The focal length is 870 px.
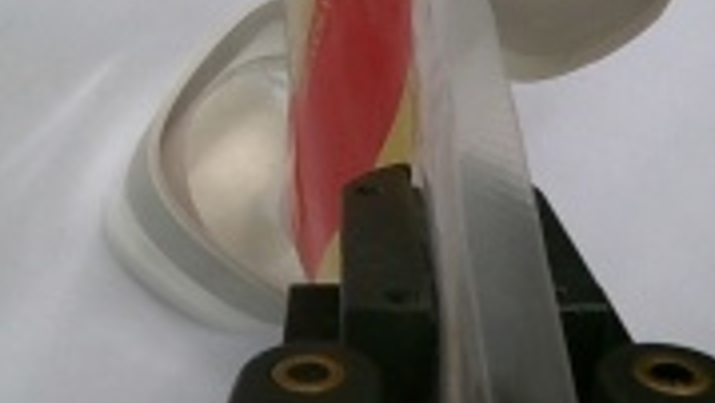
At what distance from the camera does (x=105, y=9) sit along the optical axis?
308 millimetres

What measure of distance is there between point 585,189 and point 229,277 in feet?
0.674

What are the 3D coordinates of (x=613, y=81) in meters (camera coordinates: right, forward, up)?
(0.113, 0.386, 0.053)

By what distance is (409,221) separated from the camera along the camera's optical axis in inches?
4.02

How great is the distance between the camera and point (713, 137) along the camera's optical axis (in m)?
0.403

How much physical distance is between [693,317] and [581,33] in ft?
0.718

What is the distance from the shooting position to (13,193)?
0.285 meters

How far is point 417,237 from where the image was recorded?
9.7cm

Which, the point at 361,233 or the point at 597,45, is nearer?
the point at 361,233

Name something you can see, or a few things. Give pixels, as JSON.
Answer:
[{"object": "open box", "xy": [189, 177]}]

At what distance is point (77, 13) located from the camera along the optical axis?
0.305 m

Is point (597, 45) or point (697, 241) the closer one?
point (597, 45)

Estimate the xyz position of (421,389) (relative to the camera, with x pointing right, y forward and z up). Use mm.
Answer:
(6, 85, -18)

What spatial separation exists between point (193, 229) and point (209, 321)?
0.104 metres

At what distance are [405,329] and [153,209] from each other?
0.138 metres

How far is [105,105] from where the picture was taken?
30.2 centimetres

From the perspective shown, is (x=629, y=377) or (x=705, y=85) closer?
(x=629, y=377)

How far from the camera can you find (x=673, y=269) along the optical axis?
38.2cm
